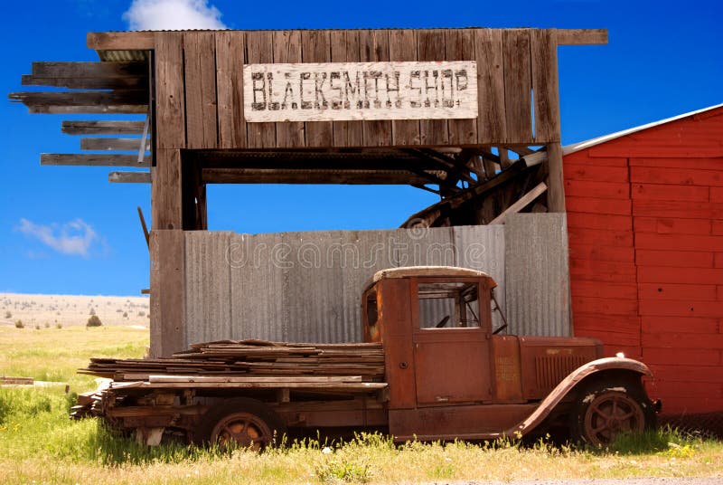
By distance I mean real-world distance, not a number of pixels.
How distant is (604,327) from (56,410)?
8.92 meters

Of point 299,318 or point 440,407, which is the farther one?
point 299,318

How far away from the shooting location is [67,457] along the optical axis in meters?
9.05

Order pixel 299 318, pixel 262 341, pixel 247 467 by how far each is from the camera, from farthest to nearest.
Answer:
pixel 299 318 > pixel 262 341 > pixel 247 467

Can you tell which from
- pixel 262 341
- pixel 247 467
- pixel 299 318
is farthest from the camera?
pixel 299 318

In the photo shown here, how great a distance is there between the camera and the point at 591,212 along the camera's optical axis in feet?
40.6

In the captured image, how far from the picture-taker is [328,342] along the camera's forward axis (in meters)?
11.7

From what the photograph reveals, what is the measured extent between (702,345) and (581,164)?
3.31 m

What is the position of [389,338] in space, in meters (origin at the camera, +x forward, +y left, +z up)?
(9.39, -0.32, -1.12)

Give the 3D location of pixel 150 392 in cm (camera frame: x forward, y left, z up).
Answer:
(906, 236, -167)

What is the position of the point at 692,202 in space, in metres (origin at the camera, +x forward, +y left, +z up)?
(12.60, -5.15, 0.63)

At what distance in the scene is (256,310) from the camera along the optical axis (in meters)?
11.7

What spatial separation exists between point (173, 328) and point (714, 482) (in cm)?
739

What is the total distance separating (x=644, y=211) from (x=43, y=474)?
917 cm

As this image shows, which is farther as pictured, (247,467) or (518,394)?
(518,394)

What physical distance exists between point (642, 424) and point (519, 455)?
6.20 ft

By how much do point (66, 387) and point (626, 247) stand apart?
37.0ft

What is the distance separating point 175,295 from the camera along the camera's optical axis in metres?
11.6

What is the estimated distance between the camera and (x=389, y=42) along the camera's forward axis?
12477 millimetres

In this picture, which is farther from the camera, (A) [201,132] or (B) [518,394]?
(A) [201,132]

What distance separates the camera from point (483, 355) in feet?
31.3

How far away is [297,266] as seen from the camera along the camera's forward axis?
1184 centimetres

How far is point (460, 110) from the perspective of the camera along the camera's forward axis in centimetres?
1240
